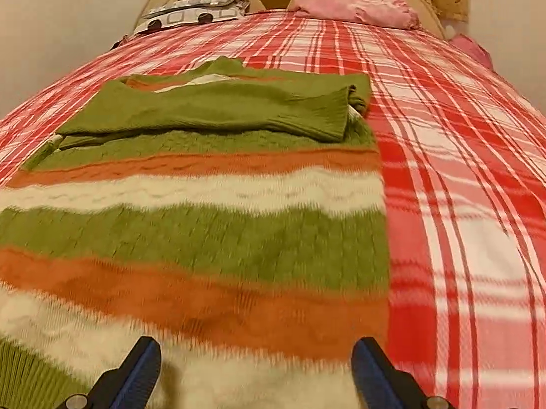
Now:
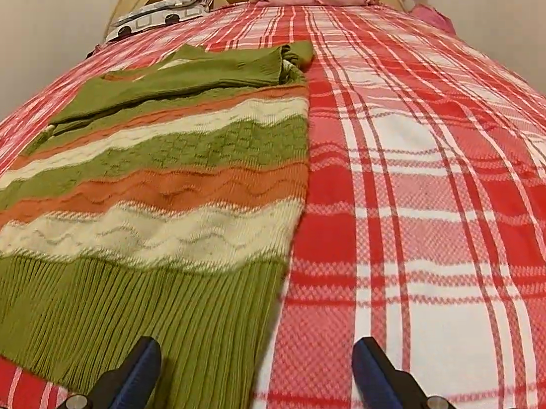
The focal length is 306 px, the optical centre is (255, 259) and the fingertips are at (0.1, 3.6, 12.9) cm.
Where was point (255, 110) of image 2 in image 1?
[321, 190]
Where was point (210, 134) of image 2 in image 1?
[260, 218]
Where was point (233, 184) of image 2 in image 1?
[294, 324]
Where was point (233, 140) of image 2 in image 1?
[293, 240]
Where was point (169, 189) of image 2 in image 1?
[203, 305]
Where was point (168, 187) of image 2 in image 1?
[201, 301]
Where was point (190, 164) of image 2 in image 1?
[233, 269]
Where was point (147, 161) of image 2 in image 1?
[172, 247]
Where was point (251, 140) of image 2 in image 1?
[317, 244]
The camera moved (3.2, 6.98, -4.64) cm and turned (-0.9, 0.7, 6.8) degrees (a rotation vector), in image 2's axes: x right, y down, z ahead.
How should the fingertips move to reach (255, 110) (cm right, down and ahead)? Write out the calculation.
Same point in image 1: (321, 190)
Lens distortion: too large to triangulate
Depth ≈ 22.3 cm
Right of the camera ≈ 0.0 cm
Down from the camera ≈ -11.8 cm
From the fingertips = (right, down, depth) - fingertips = (0.0, -11.8, 22.3) - (0.1, 3.6, 12.9) = (-0.1, -15.4, 9.4) cm
Would the fingertips close on that exact spot? no
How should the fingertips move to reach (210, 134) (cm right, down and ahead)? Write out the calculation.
Same point in image 1: (260, 218)
Lens distortion: too large to triangulate
Depth ≈ 21.5 cm
Right of the camera ≈ -3.3 cm
Down from the camera ≈ -9.4 cm
From the fingertips = (right, down, depth) - fingertips = (-3.3, -9.4, 21.5) - (0.1, 3.6, 12.9) = (-3.4, -13.0, 8.6) cm
Would the fingertips close on that exact spot? no
